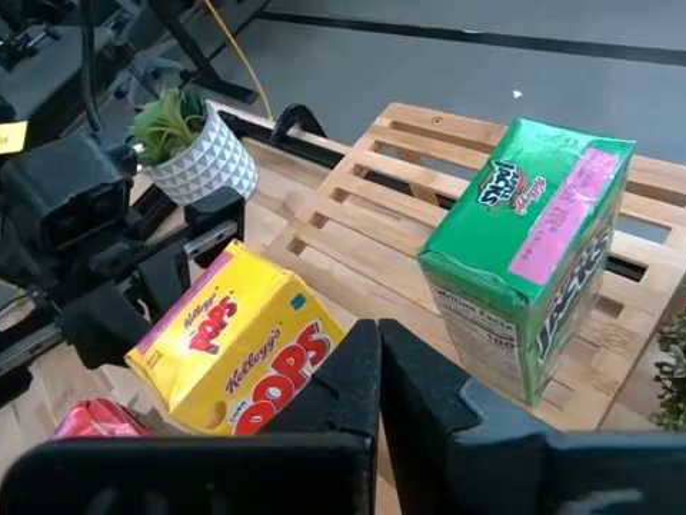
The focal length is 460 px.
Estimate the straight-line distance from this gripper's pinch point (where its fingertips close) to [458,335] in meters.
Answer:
0.111

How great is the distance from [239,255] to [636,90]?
182.5 centimetres

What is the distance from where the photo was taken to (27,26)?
3.951ft

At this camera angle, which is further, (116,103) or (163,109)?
(116,103)

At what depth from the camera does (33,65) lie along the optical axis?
1.059 metres

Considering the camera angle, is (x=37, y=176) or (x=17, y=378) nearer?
(x=37, y=176)

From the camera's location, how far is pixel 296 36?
2.817 metres

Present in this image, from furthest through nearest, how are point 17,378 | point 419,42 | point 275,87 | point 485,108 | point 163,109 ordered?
point 275,87 → point 419,42 → point 485,108 → point 163,109 → point 17,378

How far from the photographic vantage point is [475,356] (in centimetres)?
22.1

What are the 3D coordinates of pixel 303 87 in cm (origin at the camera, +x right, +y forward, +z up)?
(-20.9, 245.0, 89.7)

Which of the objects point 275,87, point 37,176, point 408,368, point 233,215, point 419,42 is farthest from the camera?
point 275,87

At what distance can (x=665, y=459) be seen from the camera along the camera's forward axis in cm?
3.4

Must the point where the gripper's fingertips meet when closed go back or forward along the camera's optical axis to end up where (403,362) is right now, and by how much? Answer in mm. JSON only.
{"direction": "back", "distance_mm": 28}

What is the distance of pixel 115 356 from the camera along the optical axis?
25.3 cm

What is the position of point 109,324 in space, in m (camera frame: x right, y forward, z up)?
(-0.119, 0.233, -0.034)

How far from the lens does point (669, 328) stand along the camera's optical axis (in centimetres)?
23.6

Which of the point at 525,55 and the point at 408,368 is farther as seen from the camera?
the point at 525,55

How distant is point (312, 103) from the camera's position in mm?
2338

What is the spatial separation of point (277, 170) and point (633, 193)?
0.519 meters

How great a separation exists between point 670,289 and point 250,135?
67.0cm

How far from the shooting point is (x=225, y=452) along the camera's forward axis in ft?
0.113

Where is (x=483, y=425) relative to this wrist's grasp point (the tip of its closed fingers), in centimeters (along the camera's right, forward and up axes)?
(0.9, -4.9, -0.3)

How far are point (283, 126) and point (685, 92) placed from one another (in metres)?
1.479

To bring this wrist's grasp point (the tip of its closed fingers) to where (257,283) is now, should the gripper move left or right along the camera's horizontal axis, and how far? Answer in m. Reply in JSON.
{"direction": "left", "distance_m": 0.044}

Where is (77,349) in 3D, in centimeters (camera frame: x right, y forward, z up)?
(-14.0, 24.2, -4.9)

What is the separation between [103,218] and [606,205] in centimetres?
23.3

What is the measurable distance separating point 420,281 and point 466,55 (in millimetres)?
2046
